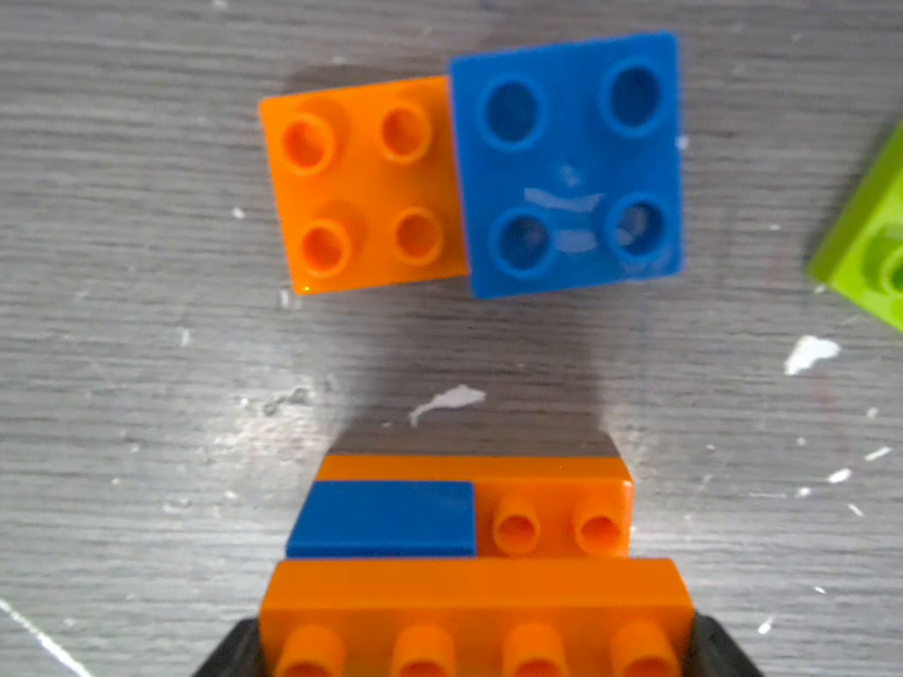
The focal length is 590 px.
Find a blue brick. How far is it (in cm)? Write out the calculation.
Position in the image: (566, 115)
Opposite edges: (460, 178), (679, 154)
Span in pixels = √((679 - 460)² + (178 - 154)²) = 220 px
Actual span ≈ 2.9 cm
Distance from the camera = focal length × actual span / span in pixels = 590 × 2.9 / 220 = 7.8 cm
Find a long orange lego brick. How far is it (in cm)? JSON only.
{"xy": [438, 666], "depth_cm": 8.0}
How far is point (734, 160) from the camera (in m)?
0.108
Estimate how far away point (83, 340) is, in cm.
11.3
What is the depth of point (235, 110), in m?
0.104
